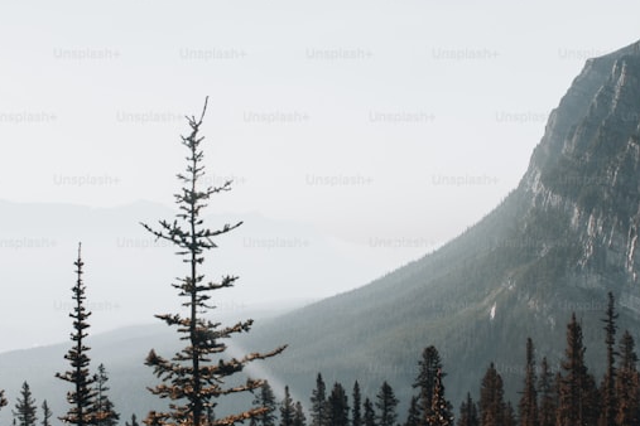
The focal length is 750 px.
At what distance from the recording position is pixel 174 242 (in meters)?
20.7

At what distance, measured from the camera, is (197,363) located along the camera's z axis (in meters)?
22.0

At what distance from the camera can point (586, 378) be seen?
232ft

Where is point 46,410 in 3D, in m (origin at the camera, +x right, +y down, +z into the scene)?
(-26.63, 19.34, 72.19)

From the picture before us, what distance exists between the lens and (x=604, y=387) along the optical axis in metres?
67.1

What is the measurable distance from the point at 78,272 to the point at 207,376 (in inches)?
299

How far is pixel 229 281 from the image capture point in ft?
64.3

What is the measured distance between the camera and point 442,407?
2735cm

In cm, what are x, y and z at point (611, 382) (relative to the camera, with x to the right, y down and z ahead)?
(2554, 1491, 6370)

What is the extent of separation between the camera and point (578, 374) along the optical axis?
6743 centimetres

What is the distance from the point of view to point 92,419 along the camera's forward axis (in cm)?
2469

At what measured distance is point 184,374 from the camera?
21.8 meters

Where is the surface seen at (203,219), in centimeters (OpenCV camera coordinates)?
(-325, 23, 2113)
